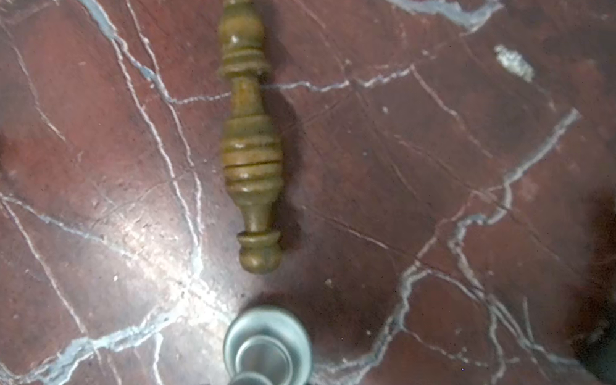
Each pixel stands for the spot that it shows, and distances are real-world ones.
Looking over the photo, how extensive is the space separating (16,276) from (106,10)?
0.09 meters

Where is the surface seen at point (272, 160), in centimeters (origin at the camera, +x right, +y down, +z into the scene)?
(-1.0, -0.8, 10.6)

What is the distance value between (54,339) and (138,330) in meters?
0.03

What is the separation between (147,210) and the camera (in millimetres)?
123

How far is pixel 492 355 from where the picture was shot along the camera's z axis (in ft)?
0.40

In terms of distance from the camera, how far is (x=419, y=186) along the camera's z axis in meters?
0.12

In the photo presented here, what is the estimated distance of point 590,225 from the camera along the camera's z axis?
0.383 ft

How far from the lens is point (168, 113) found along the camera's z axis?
120 millimetres

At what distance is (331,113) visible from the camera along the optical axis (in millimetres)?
117

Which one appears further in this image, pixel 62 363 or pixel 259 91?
pixel 62 363

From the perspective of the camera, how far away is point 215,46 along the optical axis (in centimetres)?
11.7

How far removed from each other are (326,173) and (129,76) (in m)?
0.07

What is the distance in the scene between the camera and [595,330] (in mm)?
119

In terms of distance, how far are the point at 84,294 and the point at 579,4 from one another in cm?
15.8

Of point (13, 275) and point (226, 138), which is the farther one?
point (13, 275)

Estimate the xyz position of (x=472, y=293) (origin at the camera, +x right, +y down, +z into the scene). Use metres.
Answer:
(0.043, 0.025, 0.120)
